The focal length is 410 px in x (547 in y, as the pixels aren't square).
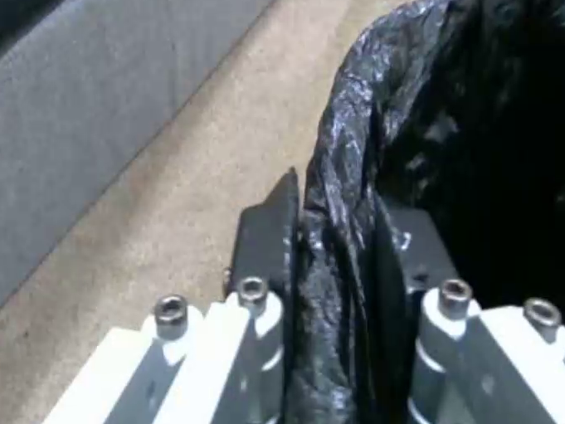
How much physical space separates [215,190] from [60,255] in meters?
0.17

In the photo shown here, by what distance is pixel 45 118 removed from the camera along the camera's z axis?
38.1 centimetres

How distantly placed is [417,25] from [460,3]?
21 mm

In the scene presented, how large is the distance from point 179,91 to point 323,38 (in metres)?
0.24

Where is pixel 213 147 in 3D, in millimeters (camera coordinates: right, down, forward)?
(-86, -61, 516)

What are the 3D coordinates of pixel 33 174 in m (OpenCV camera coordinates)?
(-0.233, -0.026, 0.386)

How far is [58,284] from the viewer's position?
1.337ft

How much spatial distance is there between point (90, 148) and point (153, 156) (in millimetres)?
80

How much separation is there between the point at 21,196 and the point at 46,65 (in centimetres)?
9.3

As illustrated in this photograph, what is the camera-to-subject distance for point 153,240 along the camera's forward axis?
1.438 ft

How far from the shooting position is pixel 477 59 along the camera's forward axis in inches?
6.48

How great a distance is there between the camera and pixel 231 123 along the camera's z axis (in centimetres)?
54.1

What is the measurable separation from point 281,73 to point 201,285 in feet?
0.95

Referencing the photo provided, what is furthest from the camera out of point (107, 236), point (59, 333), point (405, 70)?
point (107, 236)

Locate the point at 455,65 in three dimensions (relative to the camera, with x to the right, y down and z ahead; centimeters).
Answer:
(7.0, -4.4, 16.0)

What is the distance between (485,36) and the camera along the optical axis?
16.3 cm

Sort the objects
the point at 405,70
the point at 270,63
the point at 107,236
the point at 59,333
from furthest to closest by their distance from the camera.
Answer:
the point at 270,63, the point at 107,236, the point at 59,333, the point at 405,70

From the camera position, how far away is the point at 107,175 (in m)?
0.47

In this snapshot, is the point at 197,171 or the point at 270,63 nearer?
the point at 197,171

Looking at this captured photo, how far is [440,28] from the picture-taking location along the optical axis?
0.509 ft

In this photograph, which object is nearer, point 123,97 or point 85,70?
point 85,70

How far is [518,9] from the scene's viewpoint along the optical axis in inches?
6.41

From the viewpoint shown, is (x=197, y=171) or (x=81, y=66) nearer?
(x=81, y=66)
